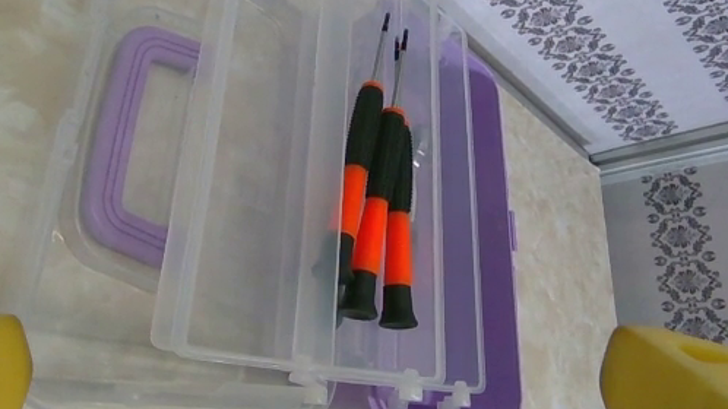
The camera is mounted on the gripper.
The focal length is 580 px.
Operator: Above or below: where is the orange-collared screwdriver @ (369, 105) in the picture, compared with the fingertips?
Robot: The orange-collared screwdriver @ (369, 105) appears above the fingertips in the picture.
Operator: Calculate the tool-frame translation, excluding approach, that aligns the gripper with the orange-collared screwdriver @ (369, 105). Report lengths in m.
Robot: Go 0.023 meters to the right and 0.027 meters down.
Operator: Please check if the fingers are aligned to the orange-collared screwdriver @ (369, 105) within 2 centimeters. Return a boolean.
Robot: false
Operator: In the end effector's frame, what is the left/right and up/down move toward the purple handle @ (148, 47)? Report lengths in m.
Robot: The in-plane displacement from the gripper axis to the purple handle @ (148, 47) amounts to 0.093 meters to the left and 0.021 meters down.
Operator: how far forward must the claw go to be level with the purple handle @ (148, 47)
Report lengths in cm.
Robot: 23.7 centimeters from the fingertips.
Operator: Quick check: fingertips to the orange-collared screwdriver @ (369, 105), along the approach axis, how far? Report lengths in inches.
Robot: The orange-collared screwdriver @ (369, 105): 6.7 inches.
